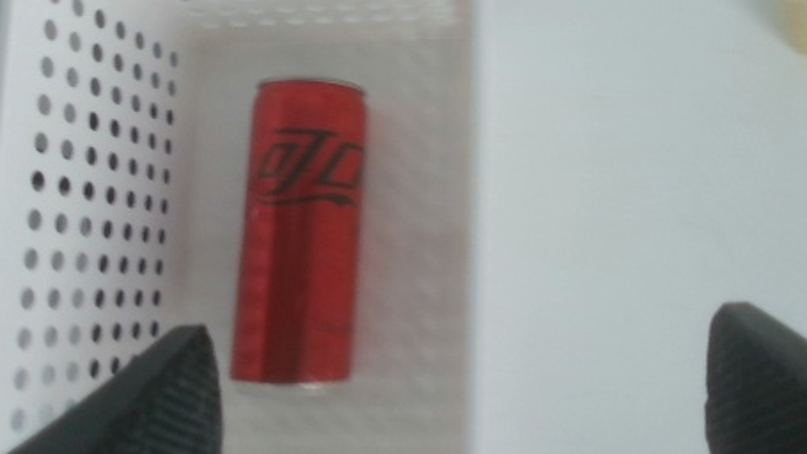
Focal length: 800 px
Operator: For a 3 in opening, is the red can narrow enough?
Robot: Yes.
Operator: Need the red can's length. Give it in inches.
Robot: 5.2
